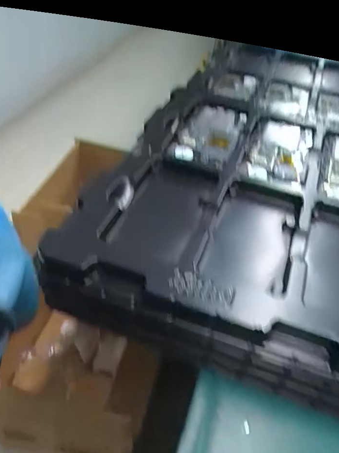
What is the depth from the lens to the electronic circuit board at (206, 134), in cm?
40.7
